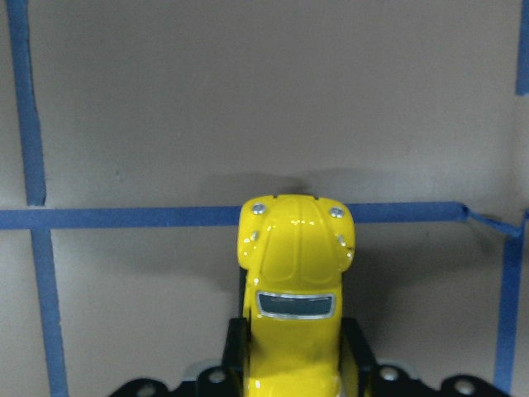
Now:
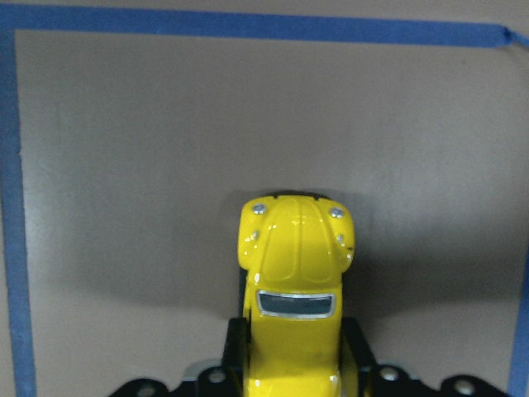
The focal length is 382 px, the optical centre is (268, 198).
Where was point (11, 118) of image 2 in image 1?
[50, 294]
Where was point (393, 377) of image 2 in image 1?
on the gripper
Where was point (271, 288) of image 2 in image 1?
moved
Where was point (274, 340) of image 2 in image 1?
moved
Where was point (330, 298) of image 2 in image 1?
moved
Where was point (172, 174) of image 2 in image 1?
[184, 331]
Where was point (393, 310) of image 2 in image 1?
out of view
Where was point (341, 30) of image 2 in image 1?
hidden
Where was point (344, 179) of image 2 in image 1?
hidden
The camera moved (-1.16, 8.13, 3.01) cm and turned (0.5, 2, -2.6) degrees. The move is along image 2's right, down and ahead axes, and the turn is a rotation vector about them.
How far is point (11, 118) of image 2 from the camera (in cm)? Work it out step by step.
Match in image 1: (50, 294)
Lens distortion: small
With the camera's turn undone = (50, 294) rotated by (-0.5, -2, 2.6) degrees = (27, 289)
Disparity in y = 289 − 118 = 171 px
Pixels from centre = 289 − 198 = 91 px
Depth = (focal length × move down − pixels from centre × move ahead) / disparity = (382 × 8.13 − 91 × 3.01) / 171 = (3105.66 − 273.91) / 171 = 2831.75 / 171 = 16.6 cm
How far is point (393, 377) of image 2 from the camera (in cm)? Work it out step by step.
Match in image 1: it moves with the camera, so can't triangulate
Depth by eye ≈ 11.0 cm
